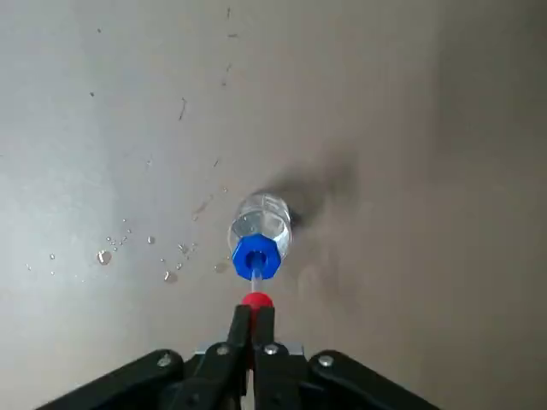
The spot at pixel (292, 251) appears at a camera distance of 0.357 metres.
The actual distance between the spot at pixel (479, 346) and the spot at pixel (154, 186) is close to 0.420 metres.
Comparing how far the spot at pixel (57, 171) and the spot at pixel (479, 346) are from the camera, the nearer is the spot at pixel (57, 171).
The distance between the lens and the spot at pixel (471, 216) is 0.348 metres.
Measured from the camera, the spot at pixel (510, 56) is 0.304 metres away.
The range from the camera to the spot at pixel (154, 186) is 0.335 metres.
